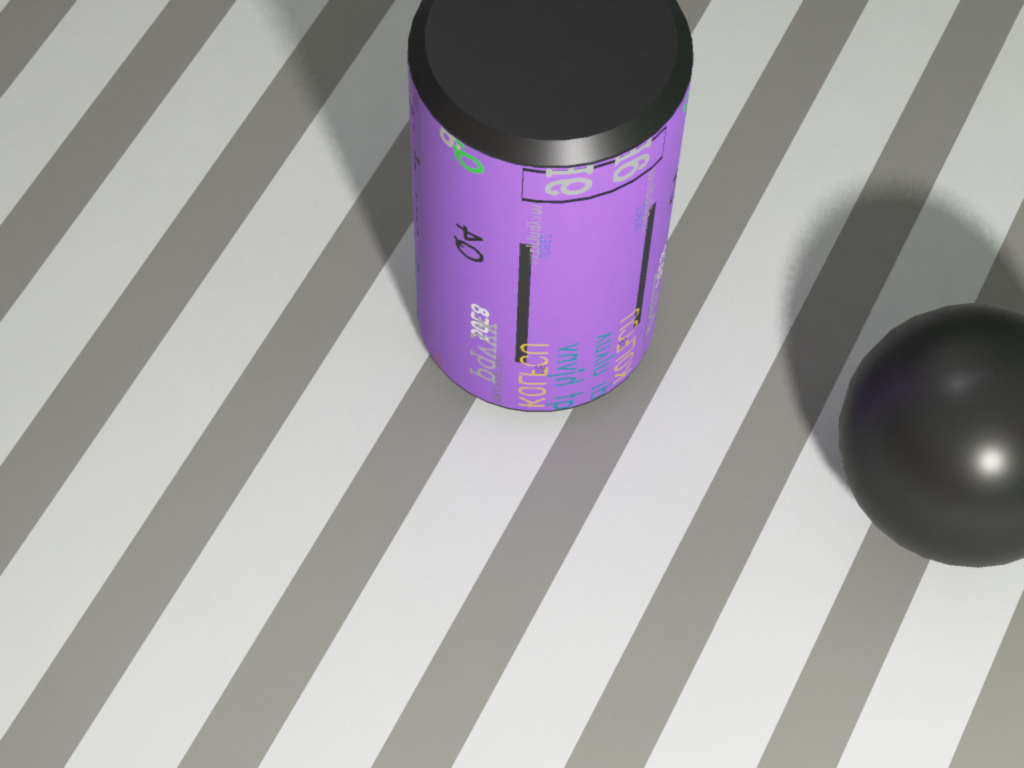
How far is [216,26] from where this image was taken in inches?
25.50

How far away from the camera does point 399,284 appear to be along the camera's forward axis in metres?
0.604

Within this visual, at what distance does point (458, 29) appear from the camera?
19.45 inches

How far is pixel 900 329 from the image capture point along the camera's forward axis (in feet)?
1.769

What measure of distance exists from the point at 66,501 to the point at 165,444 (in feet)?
0.099

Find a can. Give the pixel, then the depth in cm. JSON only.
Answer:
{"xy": [543, 189], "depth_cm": 48.9}

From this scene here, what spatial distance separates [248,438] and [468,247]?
97mm

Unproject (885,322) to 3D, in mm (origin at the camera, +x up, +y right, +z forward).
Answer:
(17, 104, 601)

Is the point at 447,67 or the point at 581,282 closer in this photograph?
the point at 447,67

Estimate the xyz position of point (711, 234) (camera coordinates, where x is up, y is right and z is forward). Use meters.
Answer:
(0.043, 0.057, 0.614)

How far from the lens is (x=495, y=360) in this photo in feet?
1.836

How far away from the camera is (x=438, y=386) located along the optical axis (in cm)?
58.8

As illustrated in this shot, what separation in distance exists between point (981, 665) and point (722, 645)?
66 millimetres

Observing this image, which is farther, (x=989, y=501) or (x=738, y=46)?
(x=738, y=46)

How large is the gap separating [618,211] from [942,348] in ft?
0.287

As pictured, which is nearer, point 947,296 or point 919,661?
point 919,661

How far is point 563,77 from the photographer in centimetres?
48.8

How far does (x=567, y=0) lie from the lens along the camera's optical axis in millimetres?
499
